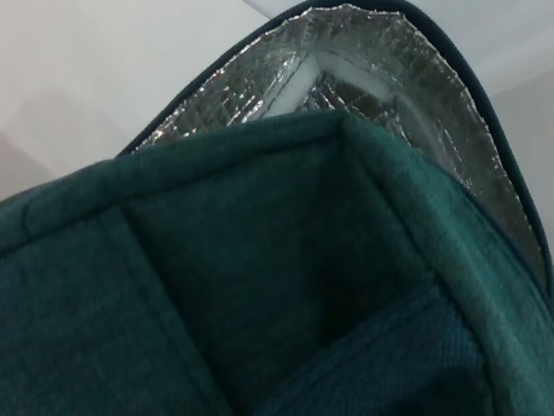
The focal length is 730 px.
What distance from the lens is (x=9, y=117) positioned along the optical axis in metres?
0.311

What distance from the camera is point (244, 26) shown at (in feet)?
2.269

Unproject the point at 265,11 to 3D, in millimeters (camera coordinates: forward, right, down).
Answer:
(748, -12, -200)

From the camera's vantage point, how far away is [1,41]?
1.081 feet

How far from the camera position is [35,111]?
32.9 cm

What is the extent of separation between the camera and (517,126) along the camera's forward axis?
148.4 cm

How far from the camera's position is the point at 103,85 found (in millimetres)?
395

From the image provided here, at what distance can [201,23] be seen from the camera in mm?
584

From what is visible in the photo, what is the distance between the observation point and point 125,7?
1.524ft

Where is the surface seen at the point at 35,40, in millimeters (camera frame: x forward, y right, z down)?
(355, -114, -79)

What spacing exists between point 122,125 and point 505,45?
91.6 cm

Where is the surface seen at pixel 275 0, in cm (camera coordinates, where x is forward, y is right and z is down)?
(73.7, -0.2, -20.8)

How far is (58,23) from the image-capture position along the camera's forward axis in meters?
0.381
